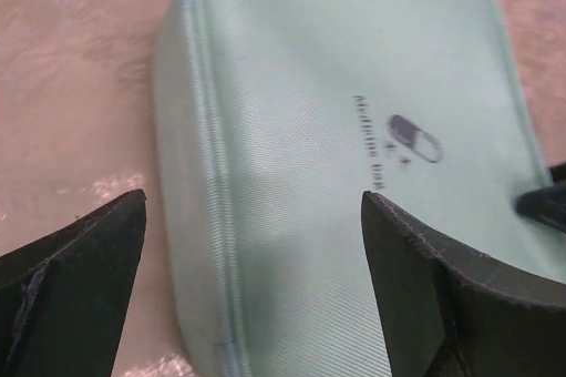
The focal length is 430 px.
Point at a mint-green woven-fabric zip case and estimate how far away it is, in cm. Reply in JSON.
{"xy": [329, 69], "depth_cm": 23.1}
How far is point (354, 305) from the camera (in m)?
0.197
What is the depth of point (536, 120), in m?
0.431
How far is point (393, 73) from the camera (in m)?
0.248
